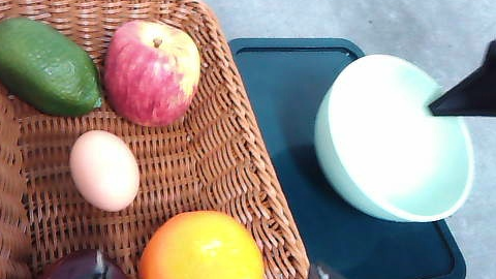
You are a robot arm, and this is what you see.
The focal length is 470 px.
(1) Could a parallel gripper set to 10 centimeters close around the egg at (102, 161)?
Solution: yes
